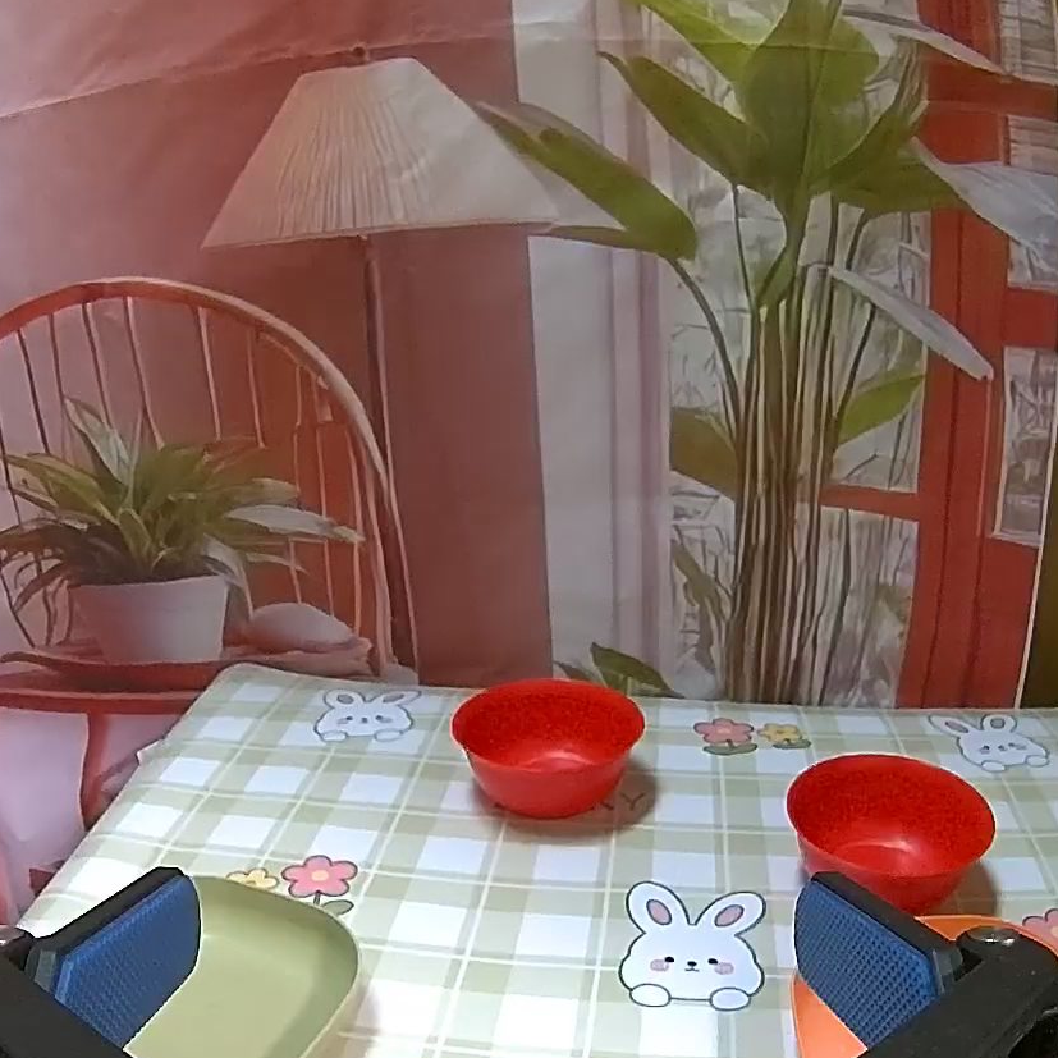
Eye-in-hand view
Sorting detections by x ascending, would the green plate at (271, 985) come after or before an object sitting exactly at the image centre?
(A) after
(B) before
(B)

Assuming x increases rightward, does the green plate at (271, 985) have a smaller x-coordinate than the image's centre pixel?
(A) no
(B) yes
(B)

